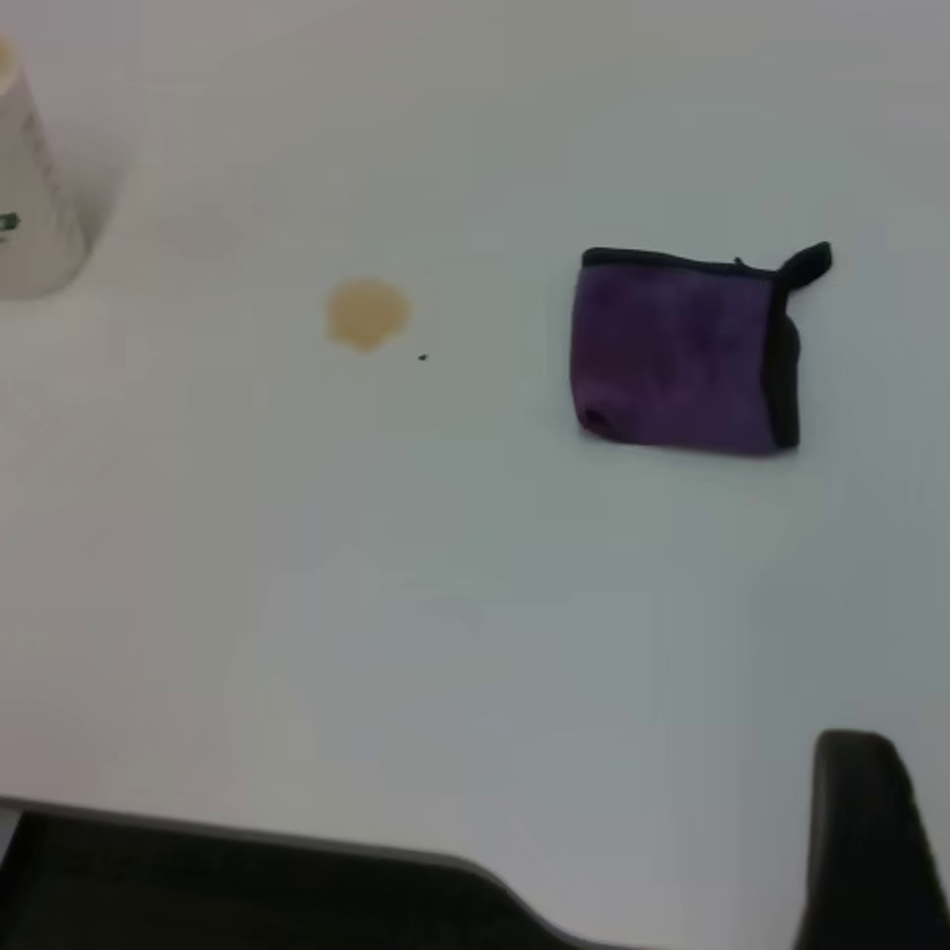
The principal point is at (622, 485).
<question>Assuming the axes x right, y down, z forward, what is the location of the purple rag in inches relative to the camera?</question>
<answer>(1.2, -2.4, 22.6)</answer>
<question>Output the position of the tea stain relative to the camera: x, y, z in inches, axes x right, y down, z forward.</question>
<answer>(-5.1, -3.5, 24.2)</answer>
